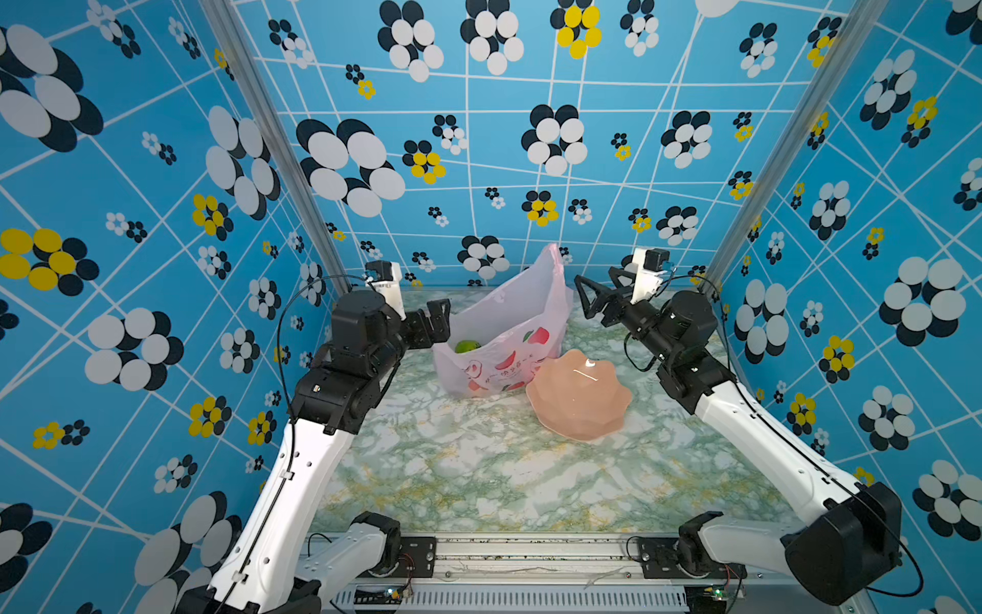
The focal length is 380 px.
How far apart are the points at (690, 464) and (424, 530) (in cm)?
61.5
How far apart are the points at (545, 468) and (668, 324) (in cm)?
48.2
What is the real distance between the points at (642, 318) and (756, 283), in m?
0.616
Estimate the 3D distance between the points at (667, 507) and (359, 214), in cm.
106.3
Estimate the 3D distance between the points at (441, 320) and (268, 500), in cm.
30.9
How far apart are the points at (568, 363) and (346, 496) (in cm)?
61.1
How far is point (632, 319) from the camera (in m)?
0.629
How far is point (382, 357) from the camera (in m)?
0.512
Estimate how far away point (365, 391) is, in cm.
45.4
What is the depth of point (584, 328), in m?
1.131
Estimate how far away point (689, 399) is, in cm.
55.5
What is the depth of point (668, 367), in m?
0.570
